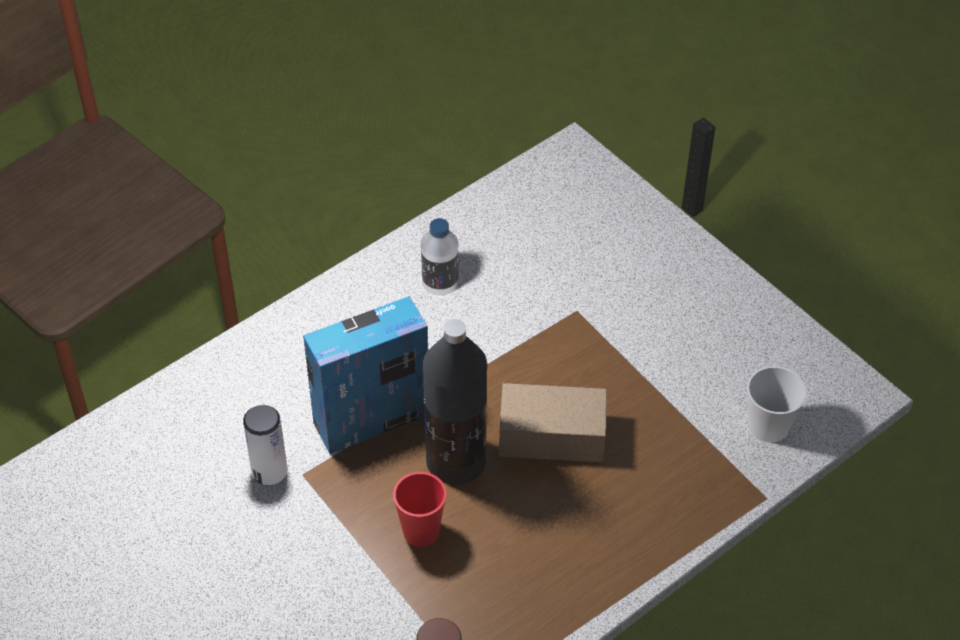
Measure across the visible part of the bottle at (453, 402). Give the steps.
Physical size ≈ 8.5 cm
Opposite edges: (424, 402), (486, 402)
Size in pixels = 486 - 424 = 62 px
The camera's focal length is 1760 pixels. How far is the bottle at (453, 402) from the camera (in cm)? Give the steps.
Distance = focal length × physical size / size in pixels = 1760 × 8.5 / 62 = 241.3 cm
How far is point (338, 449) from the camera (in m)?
2.58
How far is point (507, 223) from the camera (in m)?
2.87
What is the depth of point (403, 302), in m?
2.49
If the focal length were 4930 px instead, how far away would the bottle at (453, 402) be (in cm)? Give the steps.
Distance = focal length × physical size / size in pixels = 4930 × 8.5 / 62 = 675.9 cm
